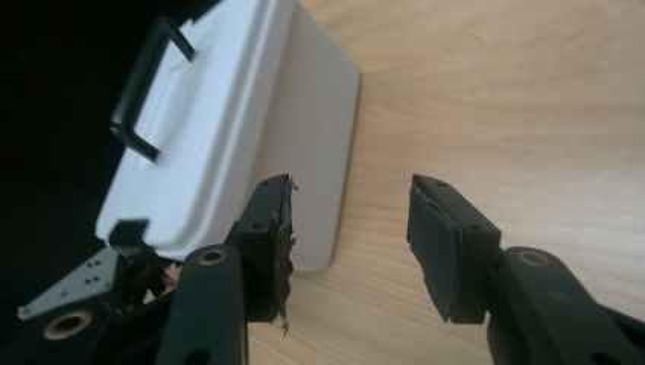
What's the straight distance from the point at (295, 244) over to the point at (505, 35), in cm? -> 23.1 cm
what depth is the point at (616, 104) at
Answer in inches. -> 7.7 in
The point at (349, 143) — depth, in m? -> 0.320 m
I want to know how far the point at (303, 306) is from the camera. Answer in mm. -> 296 mm
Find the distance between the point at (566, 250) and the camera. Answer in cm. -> 18.6 cm
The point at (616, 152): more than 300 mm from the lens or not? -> nope
